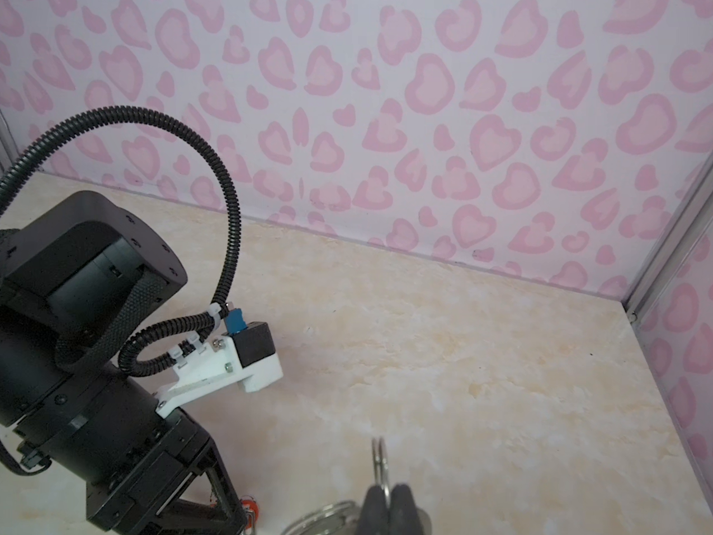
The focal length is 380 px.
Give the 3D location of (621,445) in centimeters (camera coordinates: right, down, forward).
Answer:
(29.6, 18.5, 38.3)

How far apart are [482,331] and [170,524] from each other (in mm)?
407

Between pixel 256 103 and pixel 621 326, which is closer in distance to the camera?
pixel 621 326

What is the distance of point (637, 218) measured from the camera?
546mm

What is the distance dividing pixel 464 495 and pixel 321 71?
55.1cm

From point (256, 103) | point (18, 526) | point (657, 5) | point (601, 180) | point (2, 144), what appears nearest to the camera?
point (18, 526)

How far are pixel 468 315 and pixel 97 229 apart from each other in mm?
453

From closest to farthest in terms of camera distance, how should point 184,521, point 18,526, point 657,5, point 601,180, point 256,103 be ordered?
1. point 184,521
2. point 18,526
3. point 657,5
4. point 601,180
5. point 256,103

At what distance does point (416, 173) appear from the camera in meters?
0.61

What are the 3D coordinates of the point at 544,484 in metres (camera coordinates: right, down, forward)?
(0.188, 0.203, 0.348)

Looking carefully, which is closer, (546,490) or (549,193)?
(546,490)

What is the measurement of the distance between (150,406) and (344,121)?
475 mm

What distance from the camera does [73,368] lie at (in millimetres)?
215

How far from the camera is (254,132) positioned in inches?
25.88

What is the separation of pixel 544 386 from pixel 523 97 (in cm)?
36.5

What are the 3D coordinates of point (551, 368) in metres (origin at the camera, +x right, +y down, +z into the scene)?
(0.257, 0.124, 0.464)

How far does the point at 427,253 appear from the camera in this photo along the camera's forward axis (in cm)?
67.7

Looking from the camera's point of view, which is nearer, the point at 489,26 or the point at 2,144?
the point at 489,26

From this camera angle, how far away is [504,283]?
602 millimetres

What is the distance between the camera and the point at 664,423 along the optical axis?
407mm

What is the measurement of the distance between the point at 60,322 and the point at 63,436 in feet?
0.21

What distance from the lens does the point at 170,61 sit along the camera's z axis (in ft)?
2.09

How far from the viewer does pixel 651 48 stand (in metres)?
0.45
